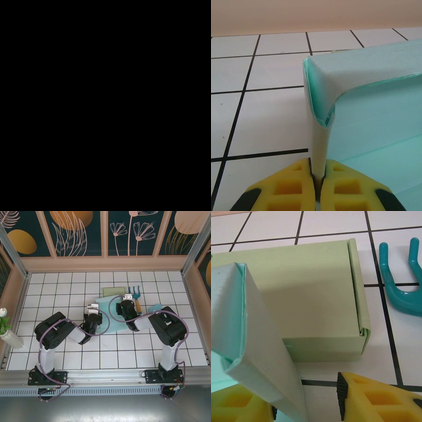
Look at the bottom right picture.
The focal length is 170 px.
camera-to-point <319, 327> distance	0.11 m
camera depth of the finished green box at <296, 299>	0.13 m
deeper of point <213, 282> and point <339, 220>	point <339, 220>
